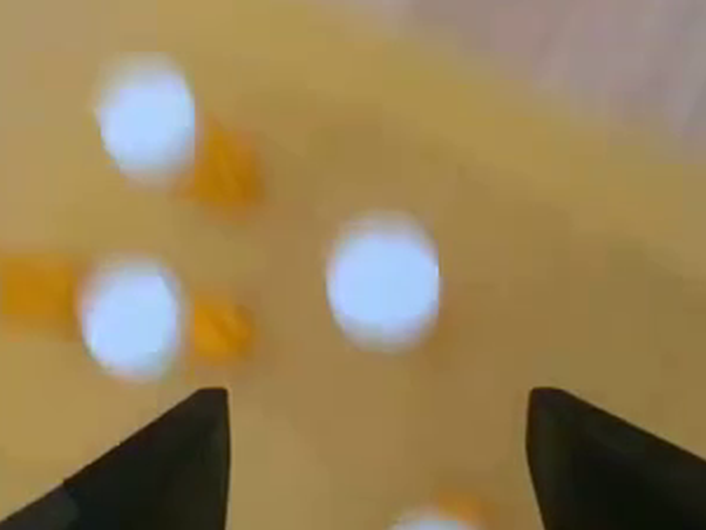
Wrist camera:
Q1. Judging by depth only, is the point at (362, 202) nearer to the viewer than the point at (648, 528)? Yes or no?
A1. No.

Q2. Checking: how far is the point at (102, 306) from my camera right now (centimeters)?
A2. 17.8

Q3. What depth does the camera see the point at (388, 338) at (centimeters)?
A3. 17.2

Q4. What's the straight distance from the point at (648, 528) over to the point at (681, 392) (centimeters)?
A4. 15.4

Q5. Estimate, in the real 3D scene, the distance from the point at (388, 338) to the point at (362, 202). Use centimeters.
A5. 7.3

Q6. Estimate the camera's range to the point at (320, 252). Use centimeters.
A6. 23.6

